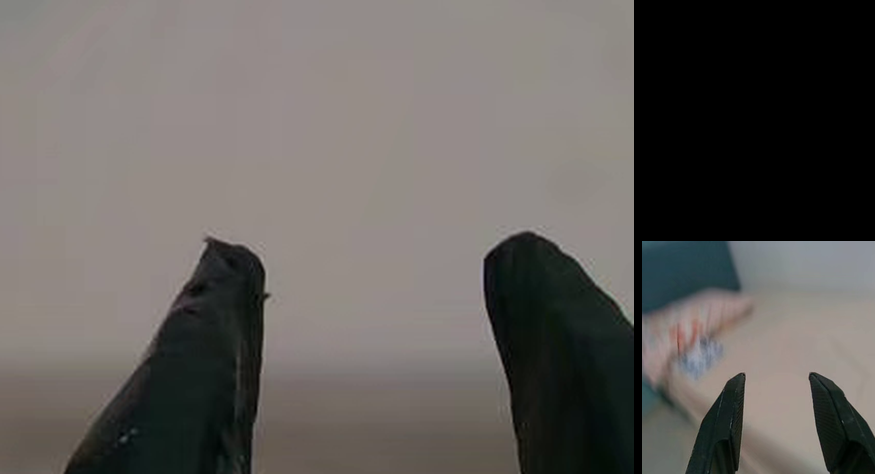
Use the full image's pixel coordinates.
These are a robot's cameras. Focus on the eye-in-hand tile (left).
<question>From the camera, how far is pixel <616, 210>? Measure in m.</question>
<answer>Maybe 0.513 m.</answer>
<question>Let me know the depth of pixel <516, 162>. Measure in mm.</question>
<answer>About 549 mm.</answer>
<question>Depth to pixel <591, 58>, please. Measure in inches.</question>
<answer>It's roughly 23.4 in from the lens.</answer>
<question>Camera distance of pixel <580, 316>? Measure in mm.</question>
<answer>Its depth is about 84 mm.</answer>
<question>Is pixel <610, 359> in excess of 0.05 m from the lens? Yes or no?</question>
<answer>Yes.</answer>
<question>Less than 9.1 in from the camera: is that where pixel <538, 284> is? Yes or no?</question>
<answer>Yes.</answer>
